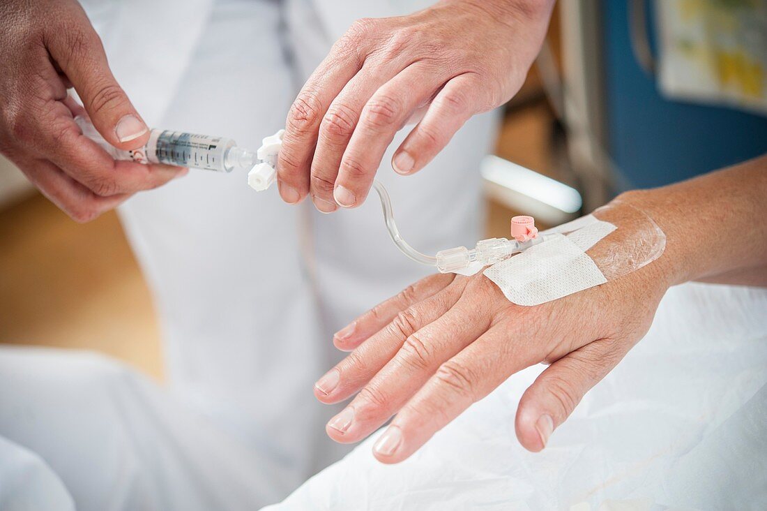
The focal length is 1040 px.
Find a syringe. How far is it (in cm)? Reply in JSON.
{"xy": [180, 149], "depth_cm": 50.2}
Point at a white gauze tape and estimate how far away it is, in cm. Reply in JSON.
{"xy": [553, 264], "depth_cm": 46.5}
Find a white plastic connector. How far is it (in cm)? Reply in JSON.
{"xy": [475, 255], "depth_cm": 48.1}
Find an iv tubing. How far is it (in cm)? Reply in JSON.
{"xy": [397, 231], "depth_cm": 49.3}
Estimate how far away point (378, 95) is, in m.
0.46
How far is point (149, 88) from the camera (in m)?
0.60
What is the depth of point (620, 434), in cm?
45.0
